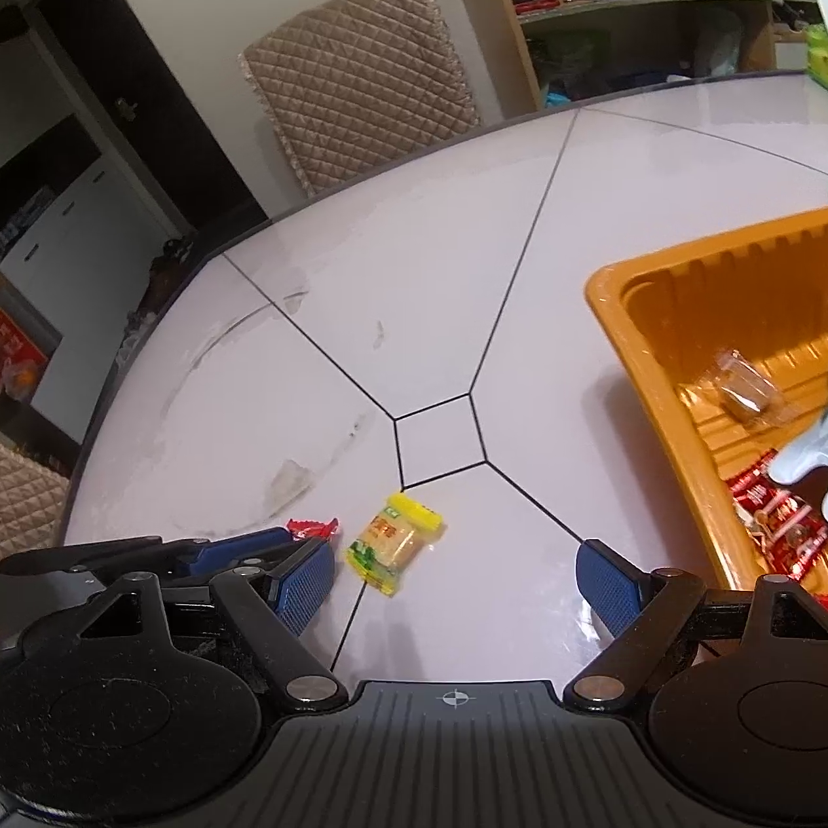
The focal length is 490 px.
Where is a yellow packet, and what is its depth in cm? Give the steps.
Location: (397, 543)
Edge pixels: (370, 522), (414, 557)
Size in the image = √((414 - 370)² + (557 - 522)²) = 56 px
Physical size ≈ 2.6 cm
Depth = focal length × physical size / size in the image = 490 × 2.6 / 56 = 22.8 cm
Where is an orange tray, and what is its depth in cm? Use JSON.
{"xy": [606, 303], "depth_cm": 17.7}
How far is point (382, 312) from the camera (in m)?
0.330
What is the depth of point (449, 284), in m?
0.323
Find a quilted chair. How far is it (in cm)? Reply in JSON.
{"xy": [363, 75], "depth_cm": 81.8}
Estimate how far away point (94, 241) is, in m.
1.879
